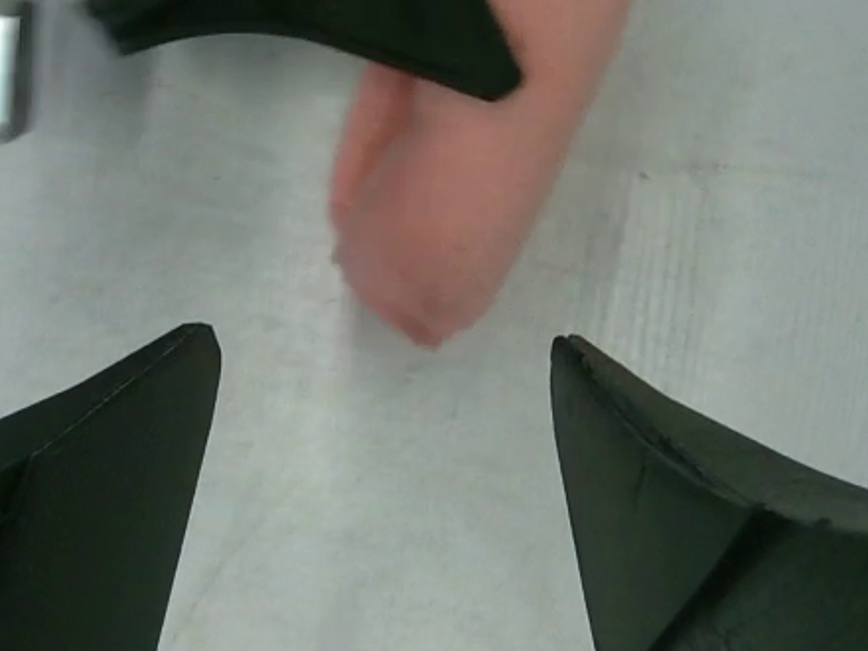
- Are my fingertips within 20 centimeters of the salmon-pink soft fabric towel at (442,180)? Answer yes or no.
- yes
